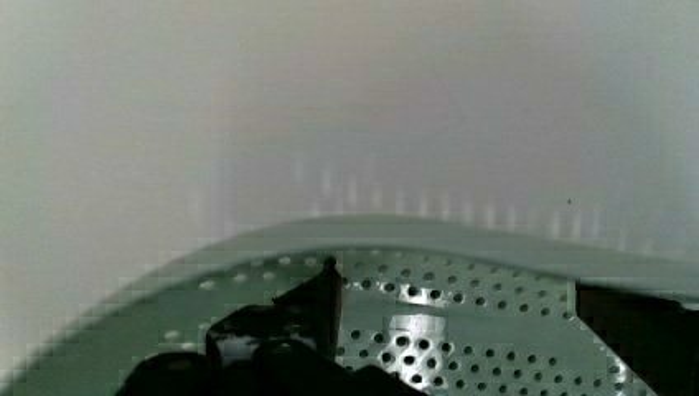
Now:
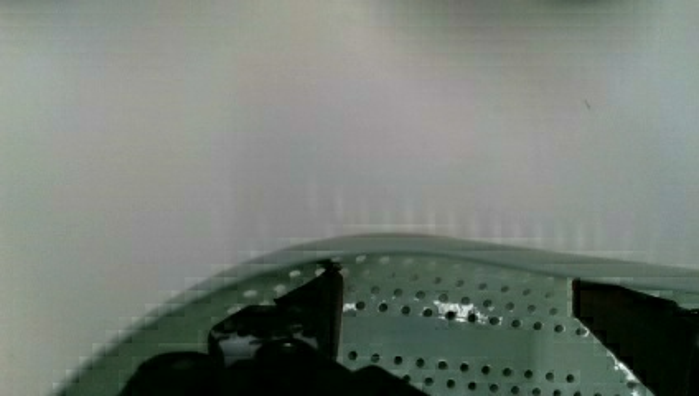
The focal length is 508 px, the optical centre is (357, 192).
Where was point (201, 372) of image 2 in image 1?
on the gripper
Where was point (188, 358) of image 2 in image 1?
on the gripper
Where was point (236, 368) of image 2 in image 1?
on the gripper
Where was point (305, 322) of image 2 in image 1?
on the gripper
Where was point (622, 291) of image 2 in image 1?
on the gripper
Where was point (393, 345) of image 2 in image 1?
out of view
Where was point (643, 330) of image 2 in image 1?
on the gripper
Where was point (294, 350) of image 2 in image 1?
on the gripper
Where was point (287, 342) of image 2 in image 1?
on the gripper
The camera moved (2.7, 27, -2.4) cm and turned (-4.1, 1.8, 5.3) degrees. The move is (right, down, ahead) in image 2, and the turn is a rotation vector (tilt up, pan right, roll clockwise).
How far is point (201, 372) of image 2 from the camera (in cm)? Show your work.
In image 1: it moves with the camera, so can't triangulate
Depth ≈ 9.5 cm
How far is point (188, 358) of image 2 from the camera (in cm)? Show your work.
In image 1: it moves with the camera, so can't triangulate
Depth ≈ 9.7 cm
